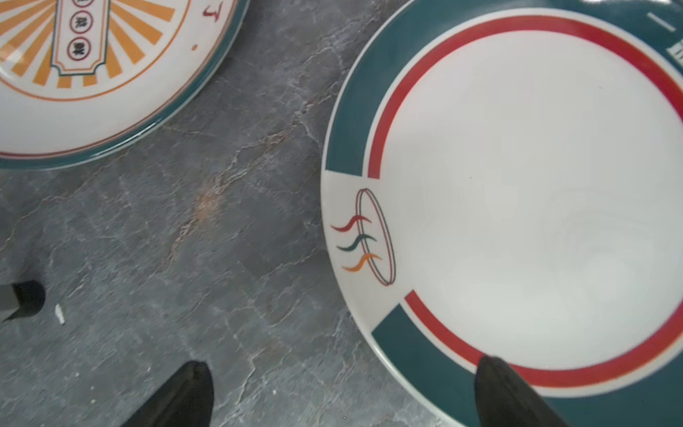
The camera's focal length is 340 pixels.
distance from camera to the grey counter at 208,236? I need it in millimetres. Roughly 171 mm
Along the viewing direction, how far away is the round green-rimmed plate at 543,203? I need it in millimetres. Roughly 161 mm
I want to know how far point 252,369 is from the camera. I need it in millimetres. Roughly 167 mm
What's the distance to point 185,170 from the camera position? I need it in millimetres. Roughly 173 mm
